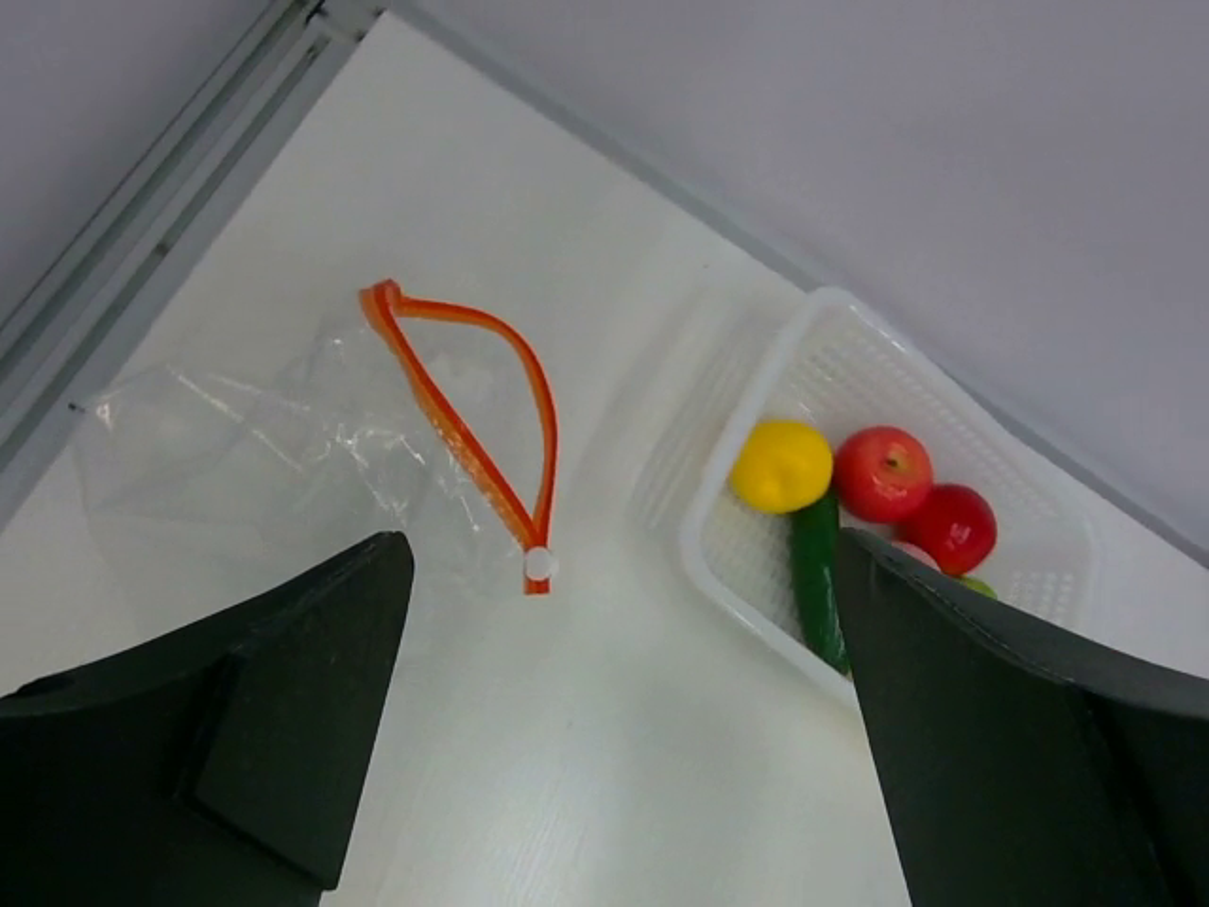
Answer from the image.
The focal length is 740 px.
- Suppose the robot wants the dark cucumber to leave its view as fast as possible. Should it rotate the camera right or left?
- Left
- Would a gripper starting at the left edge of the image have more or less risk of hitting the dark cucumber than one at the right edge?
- Less
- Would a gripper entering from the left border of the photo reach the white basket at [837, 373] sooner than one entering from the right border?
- No
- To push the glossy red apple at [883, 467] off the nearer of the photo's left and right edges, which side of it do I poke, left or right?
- Left
